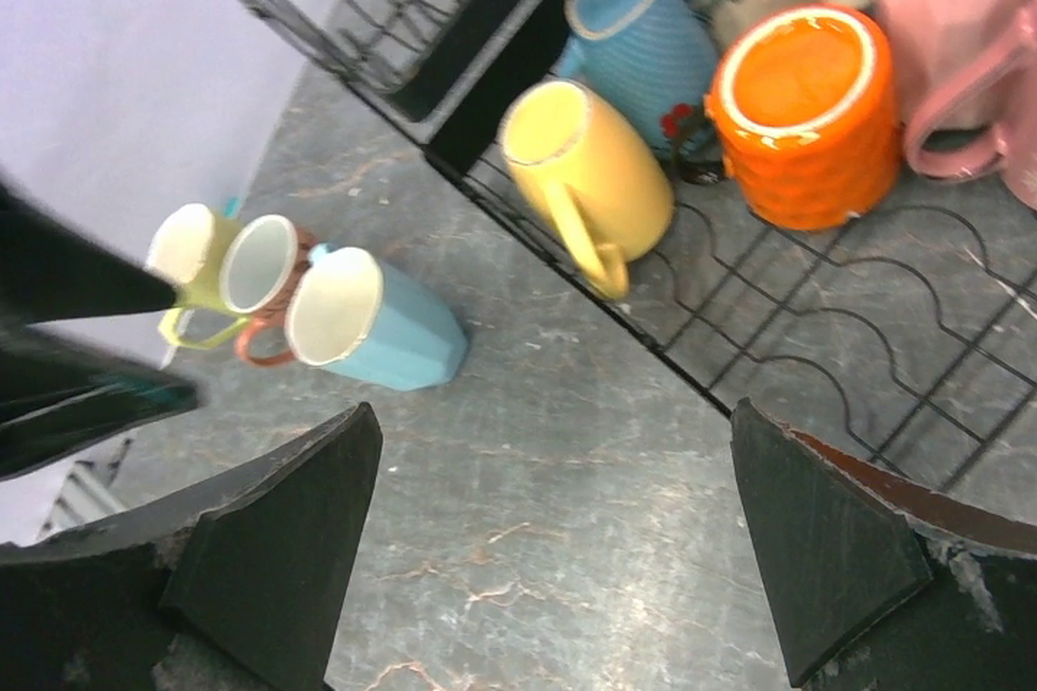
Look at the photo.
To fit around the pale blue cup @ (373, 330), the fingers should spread 8cm.
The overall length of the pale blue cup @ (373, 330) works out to 12cm.
